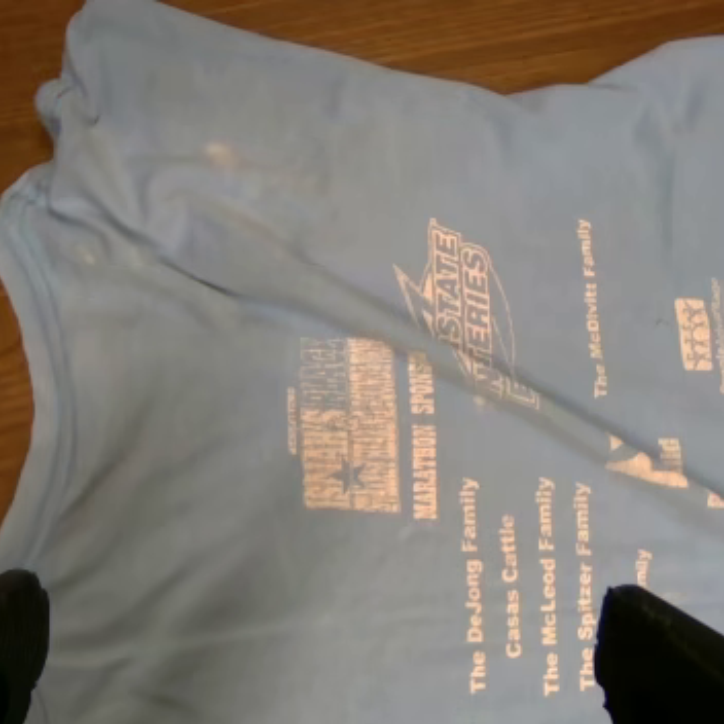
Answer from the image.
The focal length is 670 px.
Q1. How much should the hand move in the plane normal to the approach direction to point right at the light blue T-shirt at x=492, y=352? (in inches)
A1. 3.5 right, then 3.0 down

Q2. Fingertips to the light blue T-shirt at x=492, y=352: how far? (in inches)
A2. 11.1

